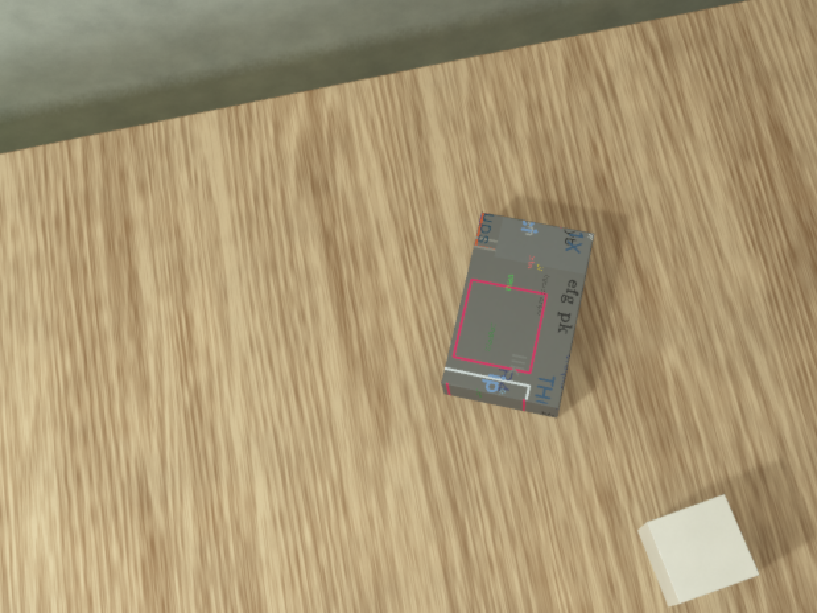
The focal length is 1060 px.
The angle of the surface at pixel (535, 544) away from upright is 90 deg.
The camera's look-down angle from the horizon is 71 deg.
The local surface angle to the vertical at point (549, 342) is 90 deg.
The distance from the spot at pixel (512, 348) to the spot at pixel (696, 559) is 0.158m.
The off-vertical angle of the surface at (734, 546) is 90 deg.
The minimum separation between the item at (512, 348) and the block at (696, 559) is 0.081m.
